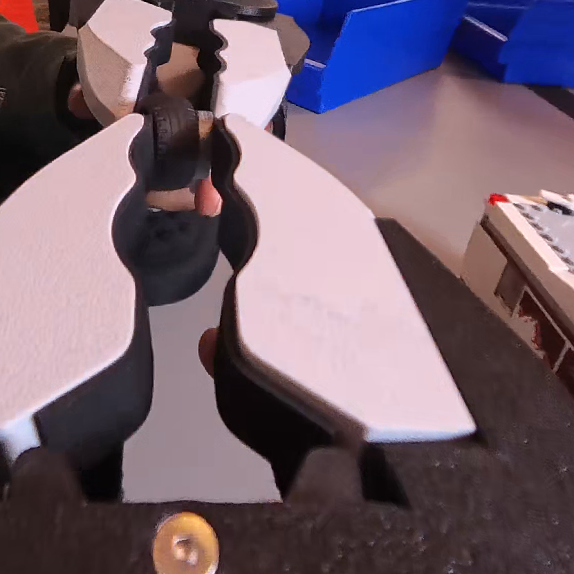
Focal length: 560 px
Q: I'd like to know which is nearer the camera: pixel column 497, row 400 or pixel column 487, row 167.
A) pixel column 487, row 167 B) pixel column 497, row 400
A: B
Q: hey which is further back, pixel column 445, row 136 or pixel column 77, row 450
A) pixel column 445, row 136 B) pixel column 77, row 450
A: A
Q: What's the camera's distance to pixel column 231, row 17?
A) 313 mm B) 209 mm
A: B
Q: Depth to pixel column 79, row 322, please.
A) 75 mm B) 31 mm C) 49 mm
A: A
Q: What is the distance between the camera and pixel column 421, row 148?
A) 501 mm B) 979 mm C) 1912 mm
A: A
